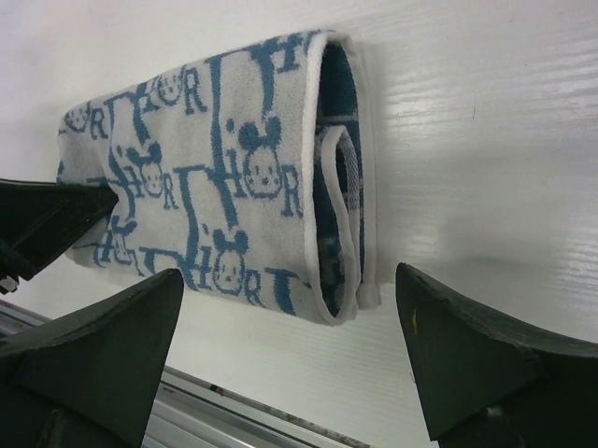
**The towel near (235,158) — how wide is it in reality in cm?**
From the image, the width of the towel near (235,158) is estimated at 12.6 cm.

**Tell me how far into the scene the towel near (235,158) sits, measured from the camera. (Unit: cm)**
In this image, the depth of the towel near (235,158) is roughly 18.1 cm.

